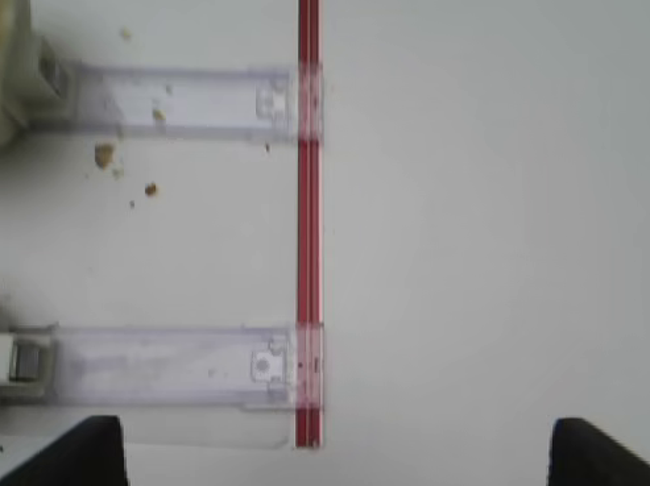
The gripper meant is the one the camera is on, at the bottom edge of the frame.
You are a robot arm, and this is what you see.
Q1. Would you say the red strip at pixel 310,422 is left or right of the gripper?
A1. left

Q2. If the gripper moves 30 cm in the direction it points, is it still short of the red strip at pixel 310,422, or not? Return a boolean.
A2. false

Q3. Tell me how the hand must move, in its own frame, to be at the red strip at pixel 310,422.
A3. 1.1 cm left, 8.3 cm down, 14.1 cm forward

